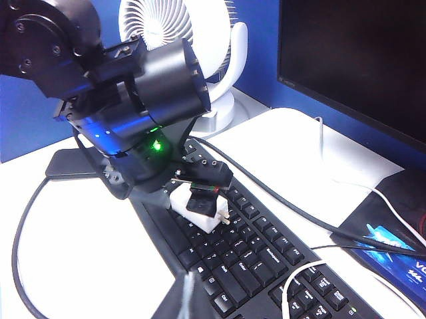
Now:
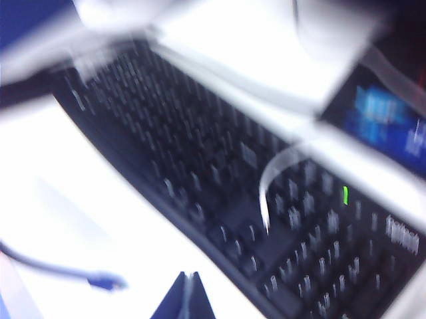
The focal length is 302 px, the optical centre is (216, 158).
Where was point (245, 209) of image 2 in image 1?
[265, 309]
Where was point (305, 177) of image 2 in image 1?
[320, 291]
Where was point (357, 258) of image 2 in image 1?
out of view
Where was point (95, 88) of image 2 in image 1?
hidden
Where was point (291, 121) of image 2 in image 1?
[311, 240]
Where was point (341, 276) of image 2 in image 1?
out of view
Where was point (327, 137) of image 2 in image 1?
[341, 261]
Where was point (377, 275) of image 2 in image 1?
out of view
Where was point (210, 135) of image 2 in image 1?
[241, 237]
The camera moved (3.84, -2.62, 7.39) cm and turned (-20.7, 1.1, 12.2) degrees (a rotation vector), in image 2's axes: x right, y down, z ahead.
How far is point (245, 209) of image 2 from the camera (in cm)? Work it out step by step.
Same point in image 1: (265, 309)
Lens distortion: small
With the camera's turn undone = (265, 309) rotated by (20.7, -1.1, -12.2) degrees = (271, 178)
Shift in y = 178 - 209 = -31 px
Pixels from centre = 178 - 158 = 20 px
Depth = (focal length · move down - pixels from centre · move ahead) / shift = (302 · (-2.62) - 20 · 7.39) / (-31) = (-791.24 - 147.8) / (-31) = -939.04 / (-31) = 30.3 cm
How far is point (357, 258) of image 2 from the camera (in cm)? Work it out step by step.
Same point in image 1: out of view, so can't triangulate
Estimated depth ≈ 25.9 cm
